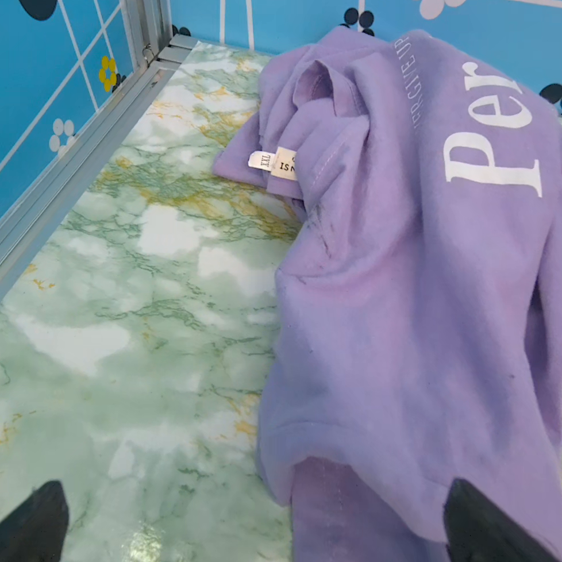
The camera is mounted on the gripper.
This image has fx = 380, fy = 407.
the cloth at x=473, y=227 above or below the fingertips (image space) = above
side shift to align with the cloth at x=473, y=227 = 10.5 cm right
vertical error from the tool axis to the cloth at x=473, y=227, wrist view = 2.6 cm up
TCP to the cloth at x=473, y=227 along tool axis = 11.0 cm
